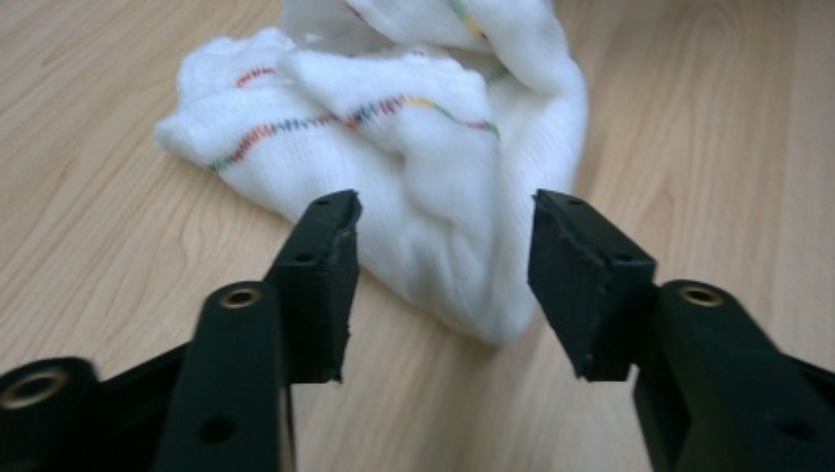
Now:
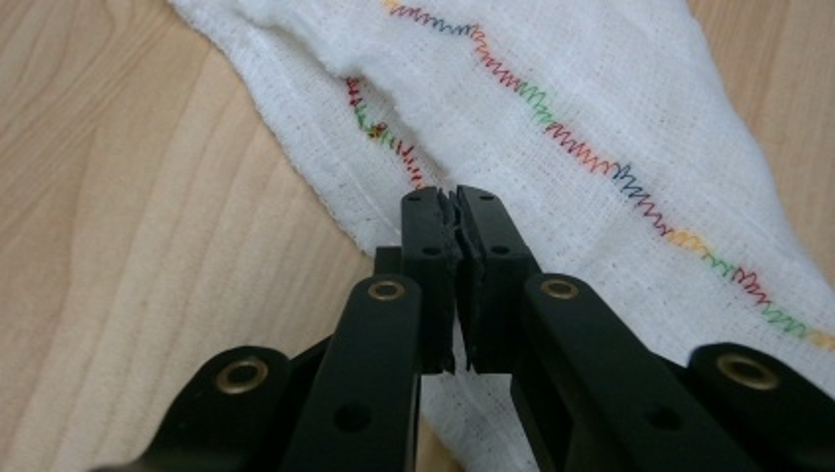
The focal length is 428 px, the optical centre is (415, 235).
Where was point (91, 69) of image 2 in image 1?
[164, 302]
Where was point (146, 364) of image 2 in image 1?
out of view
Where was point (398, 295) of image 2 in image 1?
on the gripper
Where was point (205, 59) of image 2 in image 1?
hidden
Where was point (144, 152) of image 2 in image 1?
hidden
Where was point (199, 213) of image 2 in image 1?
hidden
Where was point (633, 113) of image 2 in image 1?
hidden
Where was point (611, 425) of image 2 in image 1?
on the gripper
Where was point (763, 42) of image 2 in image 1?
[758, 267]
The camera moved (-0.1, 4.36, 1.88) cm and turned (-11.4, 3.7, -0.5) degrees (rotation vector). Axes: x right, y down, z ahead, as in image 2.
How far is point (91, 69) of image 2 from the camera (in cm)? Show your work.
In image 1: (164, 302)
Lens distortion: small
Corrected for the turn = (164, 302) rotated by (11.4, -3.7, 0.5) degrees = (128, 215)
Parallax in y = 215 - 69 = 146 px
Pixels from centre = 215 - 235 = -20 px
Depth = (focal length · move down - pixels from centre · move ahead) / parallax = (428 · 4.36 - (-20) · 1.88) / 146 = (1866.08 - (-37.6)) / 146 = 1903.68 / 146 = 13.0 cm
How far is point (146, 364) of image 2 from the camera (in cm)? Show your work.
In image 1: out of view, so can't triangulate
Estimated depth ≈ 10.3 cm
